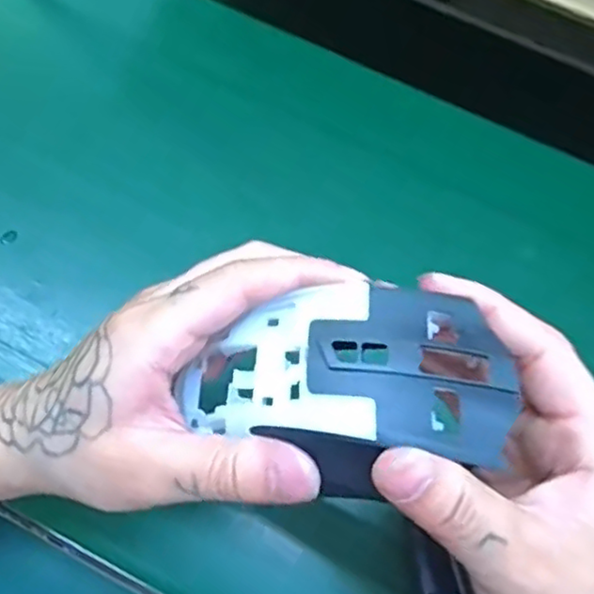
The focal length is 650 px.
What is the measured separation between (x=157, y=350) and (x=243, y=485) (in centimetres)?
5.1

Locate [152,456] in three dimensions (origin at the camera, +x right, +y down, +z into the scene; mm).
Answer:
(-49, 52, 210)

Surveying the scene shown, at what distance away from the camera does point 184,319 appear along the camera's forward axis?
0.701ft

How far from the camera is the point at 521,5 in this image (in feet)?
1.510

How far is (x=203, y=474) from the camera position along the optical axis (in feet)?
0.674

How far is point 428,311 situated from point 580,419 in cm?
5.8

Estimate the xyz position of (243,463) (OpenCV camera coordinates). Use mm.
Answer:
(-19, 52, 204)

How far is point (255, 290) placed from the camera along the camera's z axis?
0.725ft

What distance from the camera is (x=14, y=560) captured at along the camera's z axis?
12.03 inches

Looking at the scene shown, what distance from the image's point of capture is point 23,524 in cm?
31.2

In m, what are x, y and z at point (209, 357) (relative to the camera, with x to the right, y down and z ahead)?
(-0.037, 0.024, 0.250)

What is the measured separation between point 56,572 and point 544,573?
22.2 centimetres

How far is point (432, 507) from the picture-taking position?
198 millimetres

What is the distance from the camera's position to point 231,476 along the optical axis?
0.204 metres

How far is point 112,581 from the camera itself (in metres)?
0.310

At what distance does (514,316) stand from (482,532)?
2.87 inches
